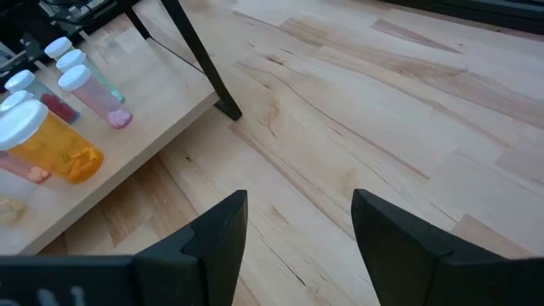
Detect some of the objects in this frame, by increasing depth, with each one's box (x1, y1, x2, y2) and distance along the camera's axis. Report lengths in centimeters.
1. orange pill bottle: [0, 99, 104, 184], 20.2 cm
2. clear bottle with red contents: [59, 65, 133, 128], 23.6 cm
3. clear bottle with red contents: [0, 151, 50, 184], 25.4 cm
4. clear bottle with red contents: [4, 70, 80, 124], 27.0 cm
5. black plastic part: [127, 0, 242, 121], 28.3 cm

